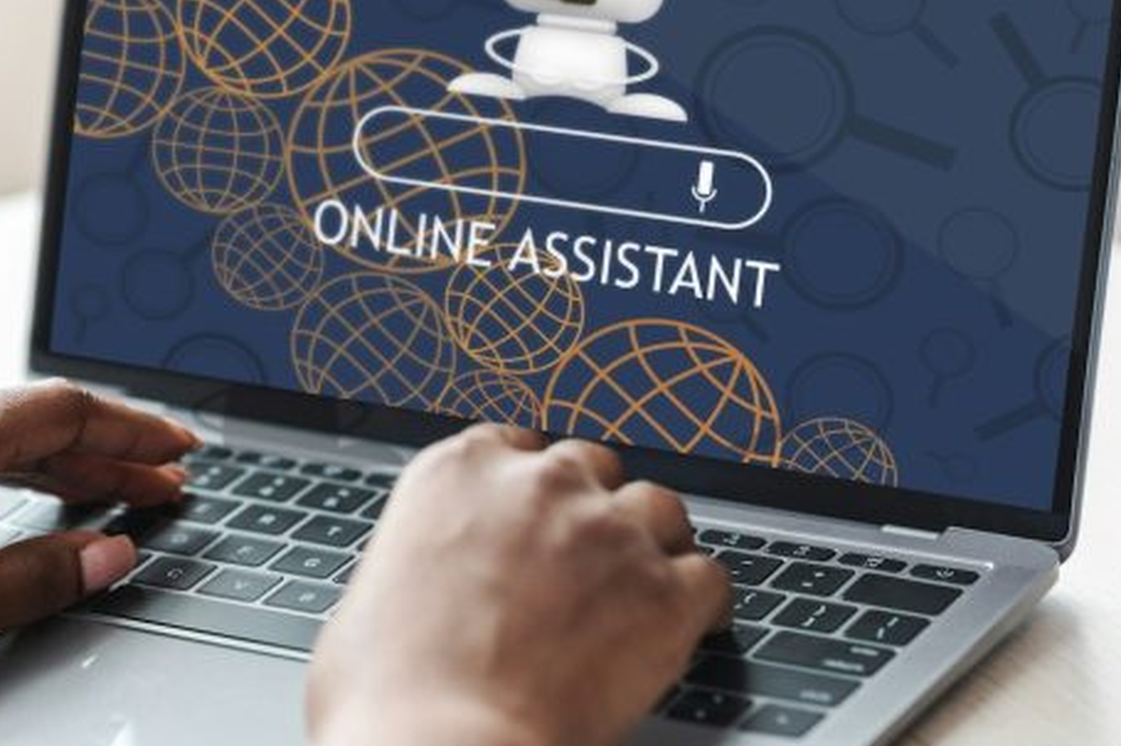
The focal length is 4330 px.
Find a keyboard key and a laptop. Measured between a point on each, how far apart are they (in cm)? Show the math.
Keyboard key: pixel (208, 616), depth ≈ 105.6 cm
Laptop: pixel (572, 198), depth ≈ 114.7 cm
Gap in the image plane ≈ 14.1 cm
Depth gap = 114.7 − 105.6 = 9.1 cm
Distance = √(gap in the image plane² + depth gap²) = √(14.1² + 9.1²) = 16.8 cm
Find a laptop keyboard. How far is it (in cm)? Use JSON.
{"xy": [321, 523], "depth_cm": 111.4}
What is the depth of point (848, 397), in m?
1.114
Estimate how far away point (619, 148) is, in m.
1.142
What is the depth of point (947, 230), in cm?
110.4
